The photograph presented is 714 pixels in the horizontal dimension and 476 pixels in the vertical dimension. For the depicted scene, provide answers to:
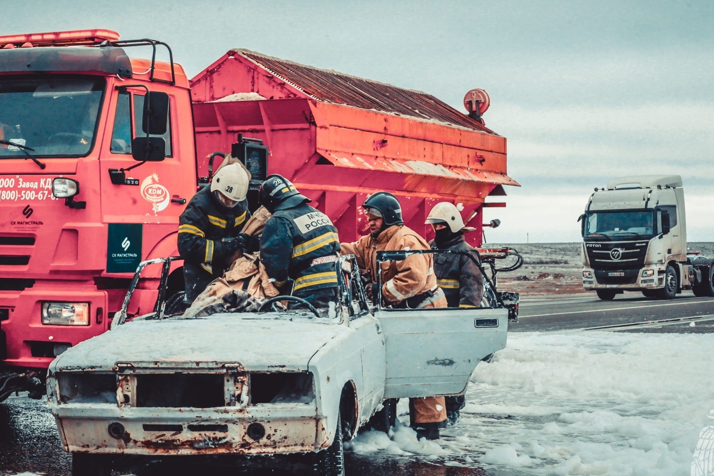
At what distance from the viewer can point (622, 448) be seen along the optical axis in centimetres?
712

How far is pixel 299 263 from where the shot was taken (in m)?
6.47

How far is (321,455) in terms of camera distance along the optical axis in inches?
219

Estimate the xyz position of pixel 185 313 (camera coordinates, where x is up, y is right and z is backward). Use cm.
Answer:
(-49, -112, -647)

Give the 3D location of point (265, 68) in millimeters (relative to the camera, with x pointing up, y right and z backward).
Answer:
(2060, -1106, -11942)

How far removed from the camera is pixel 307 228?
6.47 meters

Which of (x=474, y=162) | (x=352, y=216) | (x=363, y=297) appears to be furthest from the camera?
(x=474, y=162)

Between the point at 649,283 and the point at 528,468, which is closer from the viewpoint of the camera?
the point at 528,468

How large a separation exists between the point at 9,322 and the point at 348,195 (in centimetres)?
532

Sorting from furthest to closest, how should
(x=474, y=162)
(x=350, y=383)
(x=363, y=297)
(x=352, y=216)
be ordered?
1. (x=474, y=162)
2. (x=352, y=216)
3. (x=363, y=297)
4. (x=350, y=383)

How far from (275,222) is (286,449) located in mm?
1755

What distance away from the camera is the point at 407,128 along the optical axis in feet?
44.0

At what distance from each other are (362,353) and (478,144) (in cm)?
966

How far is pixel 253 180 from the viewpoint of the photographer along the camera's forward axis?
10200mm

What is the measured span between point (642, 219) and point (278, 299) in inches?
898

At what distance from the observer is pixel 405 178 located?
1290 cm

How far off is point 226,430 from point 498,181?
11.1 m

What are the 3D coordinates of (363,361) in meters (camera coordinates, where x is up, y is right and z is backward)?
(-0.77, 0.04, -6.16)

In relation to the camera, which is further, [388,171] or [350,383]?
[388,171]

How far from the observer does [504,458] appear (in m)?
6.89

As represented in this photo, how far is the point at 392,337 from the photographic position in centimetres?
695

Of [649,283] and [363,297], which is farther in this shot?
[649,283]

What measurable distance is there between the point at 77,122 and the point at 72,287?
131cm
